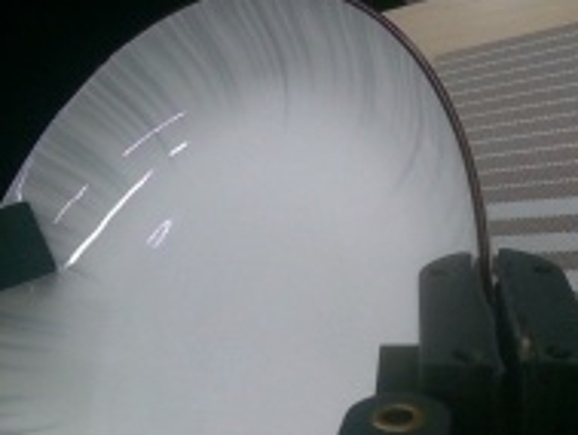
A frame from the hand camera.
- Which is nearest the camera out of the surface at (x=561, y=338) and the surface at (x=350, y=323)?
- The surface at (x=561, y=338)
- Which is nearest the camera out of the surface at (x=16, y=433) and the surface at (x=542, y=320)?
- The surface at (x=542, y=320)
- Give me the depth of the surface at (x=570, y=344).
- 73 millimeters
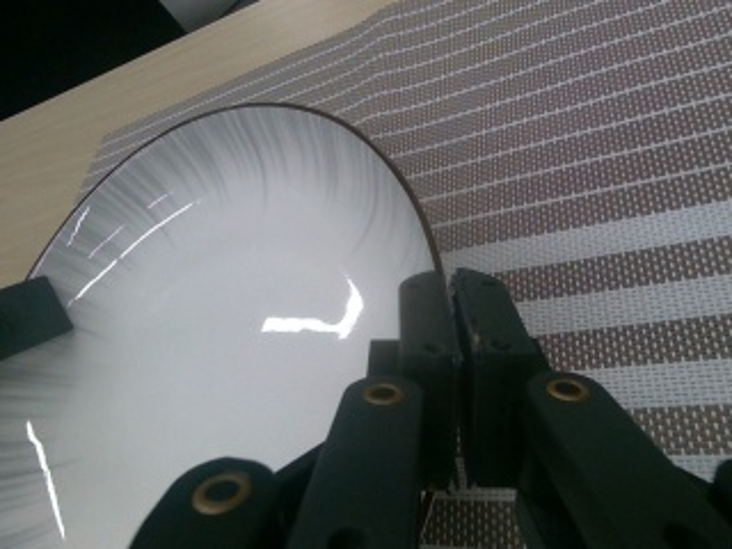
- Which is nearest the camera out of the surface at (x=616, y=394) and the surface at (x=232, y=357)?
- The surface at (x=616, y=394)
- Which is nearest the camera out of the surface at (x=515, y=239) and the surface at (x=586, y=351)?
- The surface at (x=586, y=351)
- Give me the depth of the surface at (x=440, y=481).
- 75 millimeters
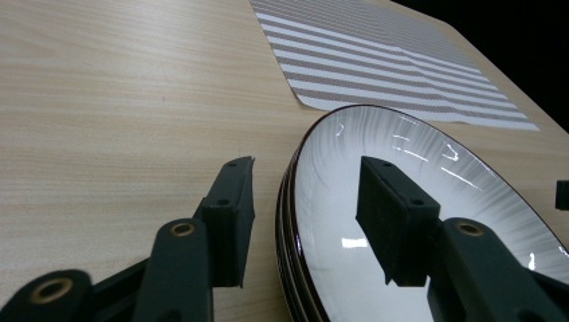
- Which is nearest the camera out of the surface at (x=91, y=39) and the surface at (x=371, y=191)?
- The surface at (x=371, y=191)
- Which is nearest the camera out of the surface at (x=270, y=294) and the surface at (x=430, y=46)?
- The surface at (x=270, y=294)
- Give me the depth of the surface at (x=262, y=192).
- 174 millimeters
